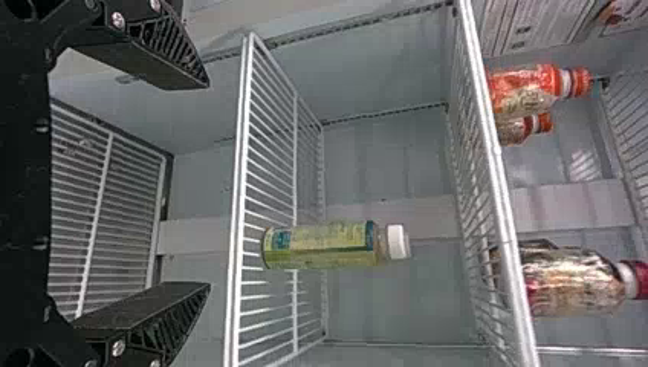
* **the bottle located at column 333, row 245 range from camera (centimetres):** 41.6
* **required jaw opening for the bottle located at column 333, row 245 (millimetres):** 56
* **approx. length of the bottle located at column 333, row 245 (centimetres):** 19.2
